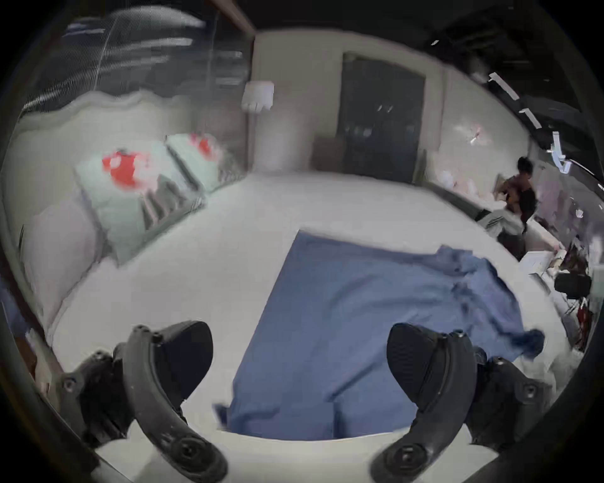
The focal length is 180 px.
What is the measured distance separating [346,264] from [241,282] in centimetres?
22.4

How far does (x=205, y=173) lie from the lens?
2.518ft

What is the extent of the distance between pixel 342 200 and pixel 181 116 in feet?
4.276

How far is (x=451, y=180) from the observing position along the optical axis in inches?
80.53

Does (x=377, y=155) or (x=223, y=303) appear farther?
(x=377, y=155)

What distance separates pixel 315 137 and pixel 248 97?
0.942m

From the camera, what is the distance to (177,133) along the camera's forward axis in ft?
2.990

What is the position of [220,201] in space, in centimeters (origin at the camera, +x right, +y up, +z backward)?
(-34.8, 16.8, -69.8)

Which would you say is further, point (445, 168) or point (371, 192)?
point (445, 168)

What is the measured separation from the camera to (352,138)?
2.424 m

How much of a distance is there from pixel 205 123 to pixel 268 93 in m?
0.831

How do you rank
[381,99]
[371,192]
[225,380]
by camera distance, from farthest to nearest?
[381,99] > [371,192] > [225,380]

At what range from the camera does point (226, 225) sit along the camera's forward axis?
0.519 m

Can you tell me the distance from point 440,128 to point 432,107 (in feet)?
1.324

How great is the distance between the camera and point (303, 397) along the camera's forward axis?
0.161m

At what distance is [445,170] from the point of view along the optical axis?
225.5cm

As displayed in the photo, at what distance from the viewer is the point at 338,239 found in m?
0.478

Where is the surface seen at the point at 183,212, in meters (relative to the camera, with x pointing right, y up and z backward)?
(-0.405, 0.098, -0.516)

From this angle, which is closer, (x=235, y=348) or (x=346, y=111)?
(x=235, y=348)

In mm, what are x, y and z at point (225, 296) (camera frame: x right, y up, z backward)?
(-139, -99, -293)

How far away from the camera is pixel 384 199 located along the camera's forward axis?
86.4 centimetres

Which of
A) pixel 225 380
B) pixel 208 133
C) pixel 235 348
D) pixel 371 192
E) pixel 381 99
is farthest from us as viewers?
pixel 381 99

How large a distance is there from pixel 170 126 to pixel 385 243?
1.416 m
